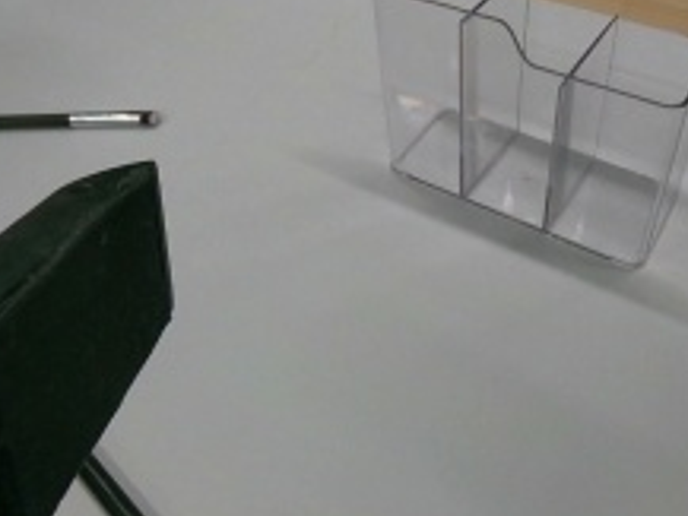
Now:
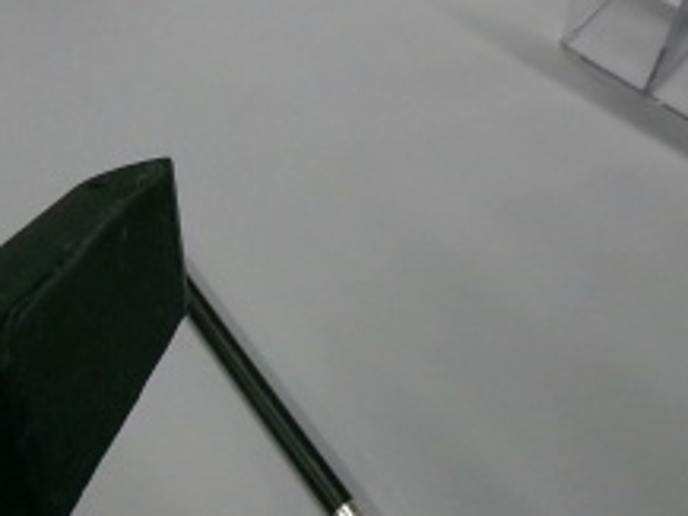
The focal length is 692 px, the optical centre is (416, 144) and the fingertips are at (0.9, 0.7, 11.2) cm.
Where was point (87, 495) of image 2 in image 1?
out of view
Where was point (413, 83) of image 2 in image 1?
[266, 220]
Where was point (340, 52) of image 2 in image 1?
[204, 203]
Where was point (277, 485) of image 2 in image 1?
out of view
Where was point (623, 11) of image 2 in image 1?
[444, 131]
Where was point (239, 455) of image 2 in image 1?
out of view
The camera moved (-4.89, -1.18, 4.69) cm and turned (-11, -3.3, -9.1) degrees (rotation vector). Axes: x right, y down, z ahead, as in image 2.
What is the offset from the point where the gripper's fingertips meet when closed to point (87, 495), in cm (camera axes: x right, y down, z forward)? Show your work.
In image 1: out of view, so can't triangulate
Estimated depth ≈ 17.9 cm
Right of the camera ≈ -8.6 cm
Down from the camera ≈ 9.2 cm
Offset = (right, down, depth) - fingertips = (-8.6, 9.2, 17.9) - (0.9, 0.7, 11.2) = (-9.5, 8.5, 6.7) cm
Would closing now pinch that exact spot? no
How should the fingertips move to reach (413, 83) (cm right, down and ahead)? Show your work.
In image 1: (266, 220)
Lens distortion: small
Without the rotation = (266, 220) rotated by (11, 3.3, 9.1) degrees = (308, 66)
Disparity in x = 308 - 413 = -105 px
Pixels from centre = 308 - 416 = -108 px
Depth = (focal length * move right - pixels from centre * move ahead) / disparity = (692 * (-4.89) - (-108) * 4.69) / (-105) = (-3383.88 - (-506.52)) / (-105) = -2877.36 / (-105) = 27.4 cm
Right of the camera = (x - centre x) * depth / focal length = (413 - 416) * 27.4 / 692 = -0.1 cm
Down from the camera = (y - centre y) * depth / focal length = (83 - 144) * 27.4 / 692 = -2.4 cm
Offset = (right, down, depth) - fingertips = (-0.1, -2.4, 27.4) - (0.9, 0.7, 11.2) = (-1.0, -3.1, 16.2) cm
Would closing now pinch that exact spot? no
